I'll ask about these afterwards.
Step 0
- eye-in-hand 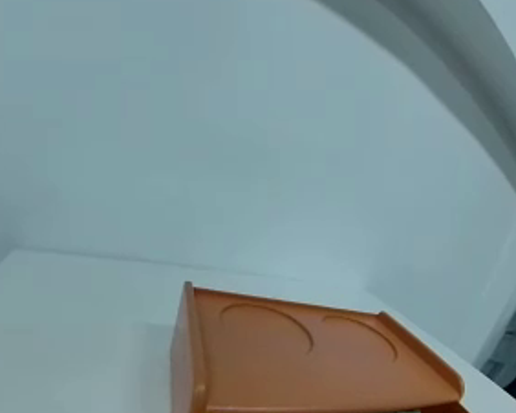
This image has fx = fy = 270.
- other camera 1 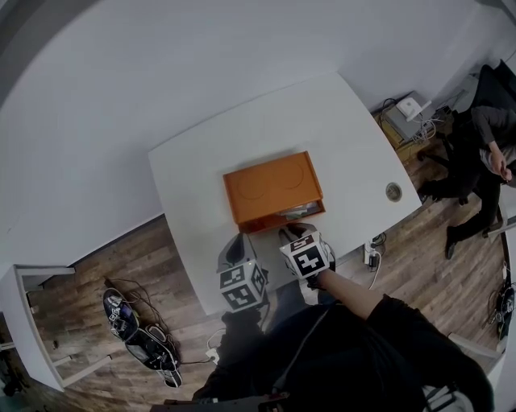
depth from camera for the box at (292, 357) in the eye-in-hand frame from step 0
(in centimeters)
roughly 18.1 cm
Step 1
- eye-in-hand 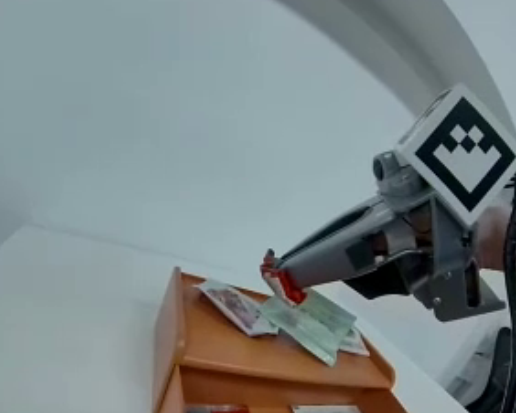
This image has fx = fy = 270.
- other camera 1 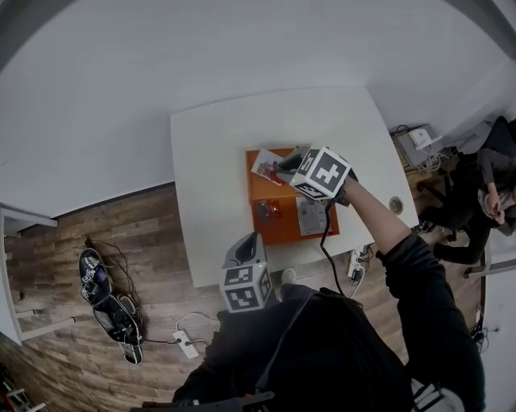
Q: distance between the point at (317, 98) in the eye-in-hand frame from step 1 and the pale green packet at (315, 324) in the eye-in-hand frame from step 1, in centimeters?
roughly 51.2 cm
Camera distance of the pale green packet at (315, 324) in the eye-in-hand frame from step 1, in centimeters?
roughly 26.2 cm
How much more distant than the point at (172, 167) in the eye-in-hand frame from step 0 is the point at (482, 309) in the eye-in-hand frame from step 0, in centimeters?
roughly 65.9 cm
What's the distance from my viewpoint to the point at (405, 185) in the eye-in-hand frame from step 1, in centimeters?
roughly 18.4 cm
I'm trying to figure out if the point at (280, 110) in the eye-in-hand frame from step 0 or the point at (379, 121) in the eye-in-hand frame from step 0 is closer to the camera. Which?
the point at (280, 110) in the eye-in-hand frame from step 0
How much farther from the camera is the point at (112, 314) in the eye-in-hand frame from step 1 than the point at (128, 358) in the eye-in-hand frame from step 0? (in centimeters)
7.1 cm
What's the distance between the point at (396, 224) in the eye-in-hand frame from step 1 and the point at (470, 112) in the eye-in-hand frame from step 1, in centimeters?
roughly 8.4 cm
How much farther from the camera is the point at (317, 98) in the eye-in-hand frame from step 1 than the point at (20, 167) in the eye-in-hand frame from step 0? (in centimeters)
26.2 cm
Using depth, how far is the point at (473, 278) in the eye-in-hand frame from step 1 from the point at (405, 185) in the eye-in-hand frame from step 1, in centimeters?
roughly 9.4 cm
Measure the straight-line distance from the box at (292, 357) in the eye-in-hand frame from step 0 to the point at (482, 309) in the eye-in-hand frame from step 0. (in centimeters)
roughly 149.7 cm
